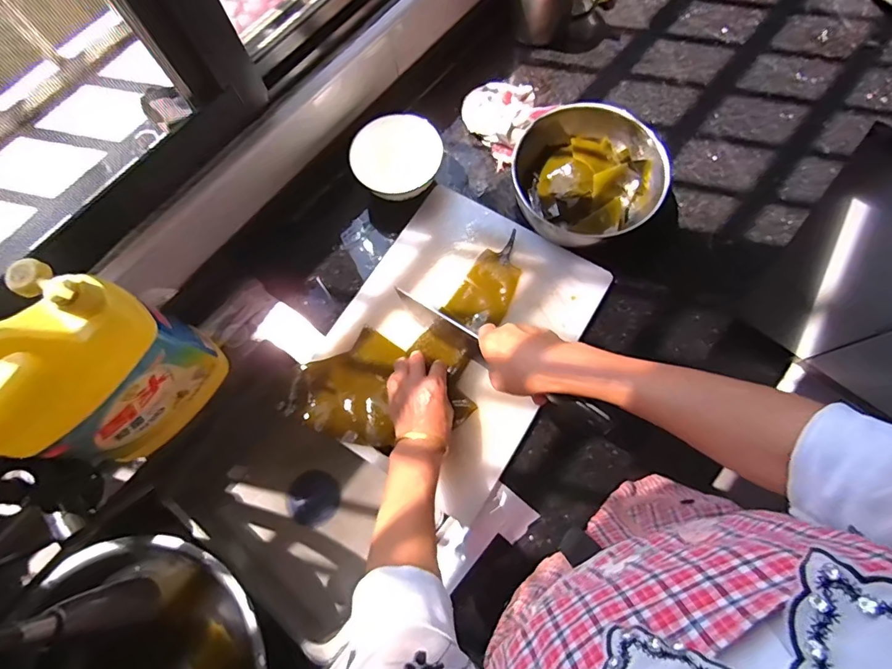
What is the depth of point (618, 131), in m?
0.632
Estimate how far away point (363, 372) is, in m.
0.610
